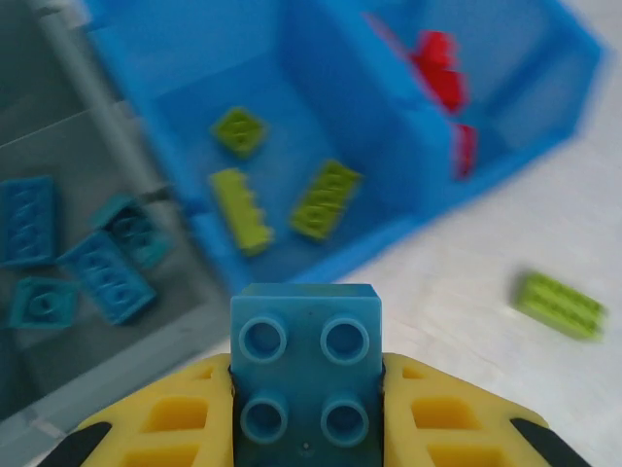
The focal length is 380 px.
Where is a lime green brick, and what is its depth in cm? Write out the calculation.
Location: (551, 302)
Edges: (552, 327), (571, 288)
Size in pixels = √((571 − 552)² + (327 − 288)²) = 43 px
True size ≈ 3.6 cm
Depth = focal length × true size / size in pixels = 380 × 3.6 / 43 = 31.8 cm
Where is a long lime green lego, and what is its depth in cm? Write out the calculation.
Location: (318, 213)
Edges: (308, 191), (343, 211)
Size in pixels = √((343 − 308)² + (211 − 191)²) = 40 px
True size ≈ 3.2 cm
Depth = focal length × true size / size in pixels = 380 × 3.2 / 40 = 30.4 cm
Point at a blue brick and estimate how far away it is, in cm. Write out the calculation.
Location: (307, 349)
Edges: (232, 375), (381, 375)
Size in pixels = 381 − 232 = 149 px
True size ≈ 3.0 cm
Depth = focal length × true size / size in pixels = 380 × 3.0 / 149 = 7.7 cm
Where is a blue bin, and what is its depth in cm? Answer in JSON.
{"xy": [307, 63], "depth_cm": 31.5}
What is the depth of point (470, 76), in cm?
36.2
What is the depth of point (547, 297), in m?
0.30
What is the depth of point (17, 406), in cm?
23.1
